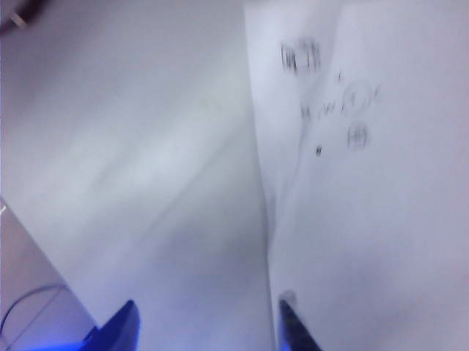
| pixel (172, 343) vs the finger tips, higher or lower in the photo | Lower. |
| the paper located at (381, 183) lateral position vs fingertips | Right: 85mm. |
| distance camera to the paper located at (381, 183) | 182mm. |
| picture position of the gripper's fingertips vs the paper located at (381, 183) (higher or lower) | Lower. |
